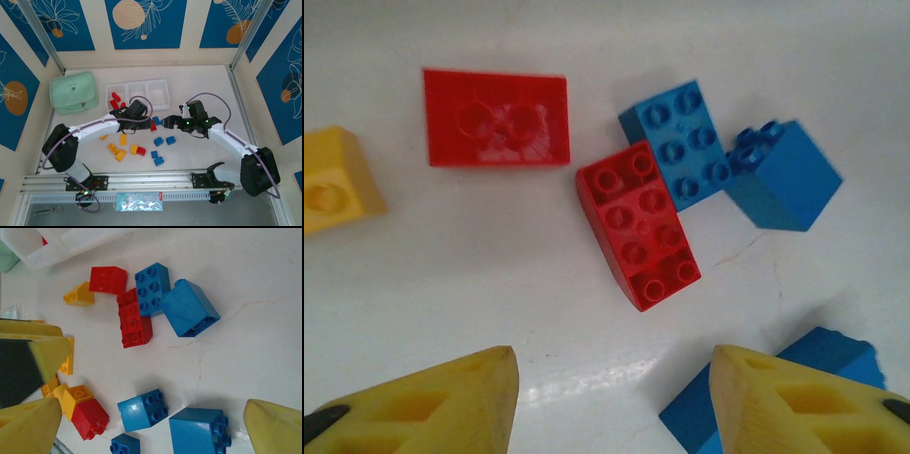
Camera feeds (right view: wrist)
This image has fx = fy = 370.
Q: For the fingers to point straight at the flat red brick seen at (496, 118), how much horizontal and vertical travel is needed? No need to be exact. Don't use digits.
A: Four centimetres left / five centimetres up.
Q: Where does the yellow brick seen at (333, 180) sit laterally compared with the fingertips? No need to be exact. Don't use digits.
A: Eight centimetres left.
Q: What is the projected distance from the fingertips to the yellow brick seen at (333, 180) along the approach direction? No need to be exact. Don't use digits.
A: Three centimetres.
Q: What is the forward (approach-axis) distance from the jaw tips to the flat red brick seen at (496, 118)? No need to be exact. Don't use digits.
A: Six centimetres.
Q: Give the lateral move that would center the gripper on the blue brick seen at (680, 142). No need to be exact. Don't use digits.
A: Three centimetres right.
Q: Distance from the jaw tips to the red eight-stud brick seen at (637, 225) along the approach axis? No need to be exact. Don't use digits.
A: Seven centimetres.
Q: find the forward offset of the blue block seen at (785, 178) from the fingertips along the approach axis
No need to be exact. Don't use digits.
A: Eight centimetres.
